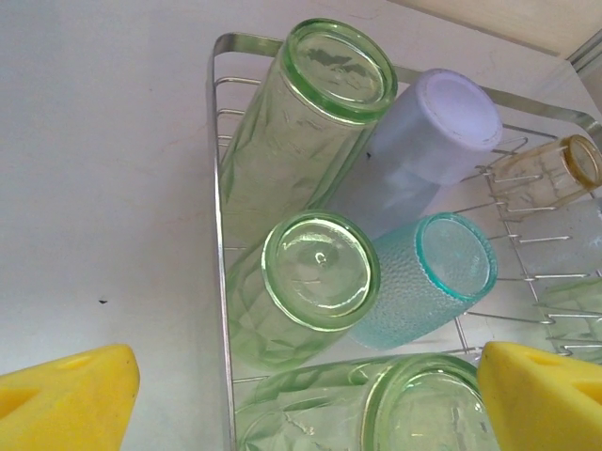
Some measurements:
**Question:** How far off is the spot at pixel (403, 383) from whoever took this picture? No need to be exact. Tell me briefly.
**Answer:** Estimated at 116 mm.

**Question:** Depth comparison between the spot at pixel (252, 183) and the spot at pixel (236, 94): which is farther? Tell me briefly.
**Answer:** The spot at pixel (236, 94), I'd say.

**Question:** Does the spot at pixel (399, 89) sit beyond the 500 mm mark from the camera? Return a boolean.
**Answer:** False

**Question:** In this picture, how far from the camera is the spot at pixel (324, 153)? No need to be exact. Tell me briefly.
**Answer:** 186 mm.

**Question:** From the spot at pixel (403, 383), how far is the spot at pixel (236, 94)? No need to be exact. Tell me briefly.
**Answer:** Best guess: 320 mm.

